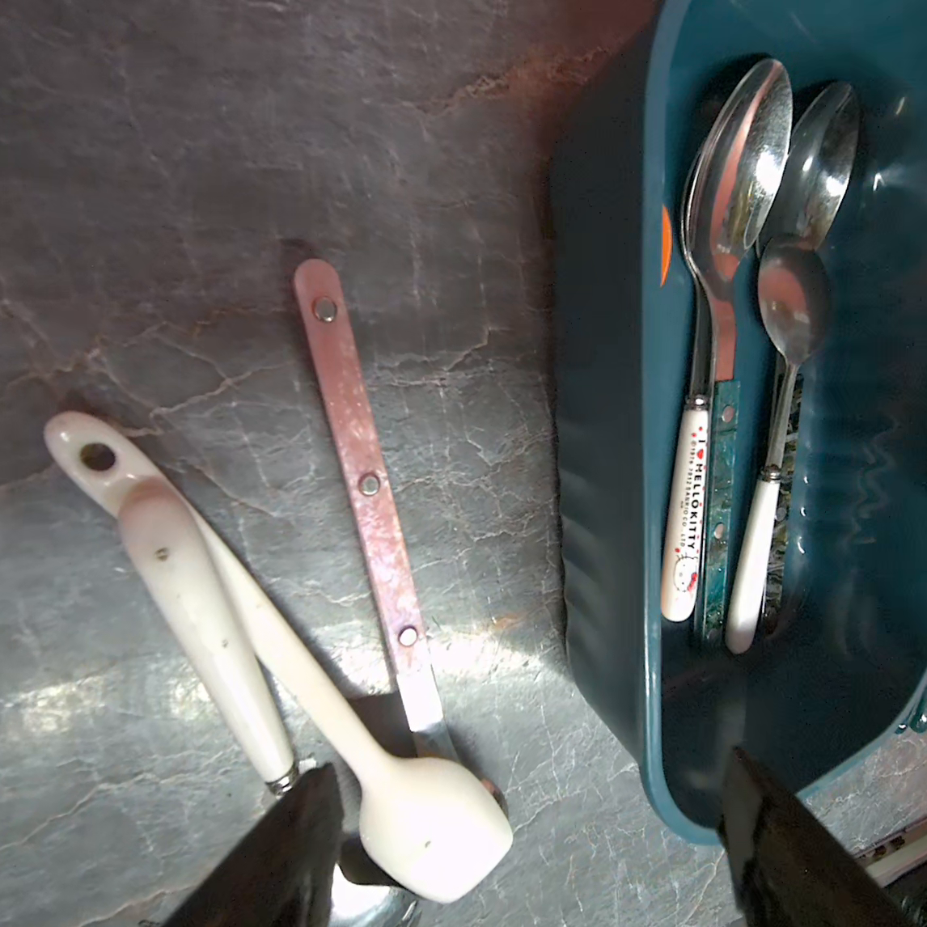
Prompt: If the gripper must avoid moving toward the plain white handle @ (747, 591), should it shift left or right in the camera image?
Response: left

Prompt: Suppose the image is mirrored so that its left and right trade places. Is the plain white handle then on the left or right side?
Response: left

